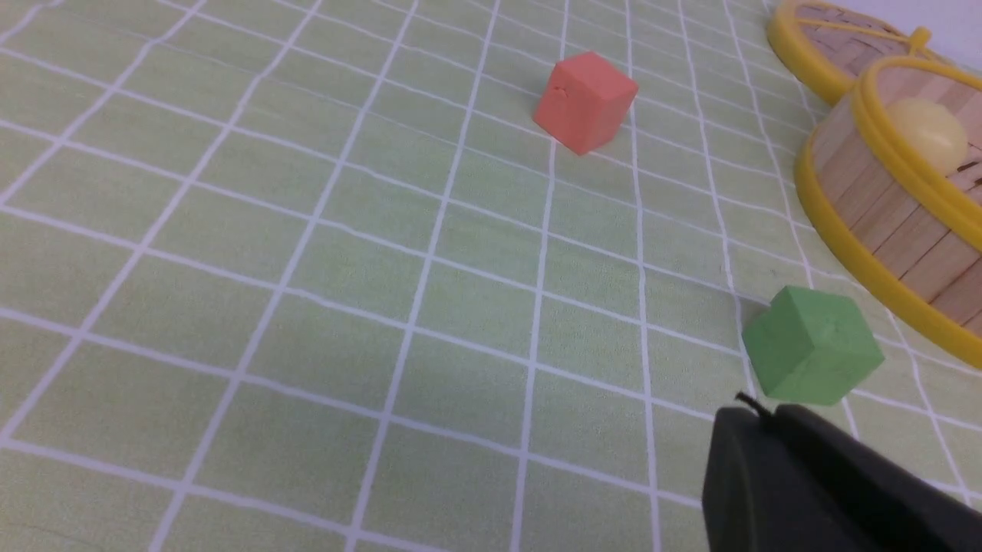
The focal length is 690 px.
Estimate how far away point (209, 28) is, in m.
0.338
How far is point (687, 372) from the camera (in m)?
0.285
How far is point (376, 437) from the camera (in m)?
0.220
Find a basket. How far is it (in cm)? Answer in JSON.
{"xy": [894, 211], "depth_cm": 35.5}
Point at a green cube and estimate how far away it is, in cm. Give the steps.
Position in the image: (813, 349)
Edges: (761, 387), (856, 305)
Size in the image = sqrt((856 - 761)**2 + (387 - 305)**2) = 125 px
Real size ~ 5.3 cm
Distance = focal length * real size / size in the image = 690 * 5.3 / 125 = 29.3 cm
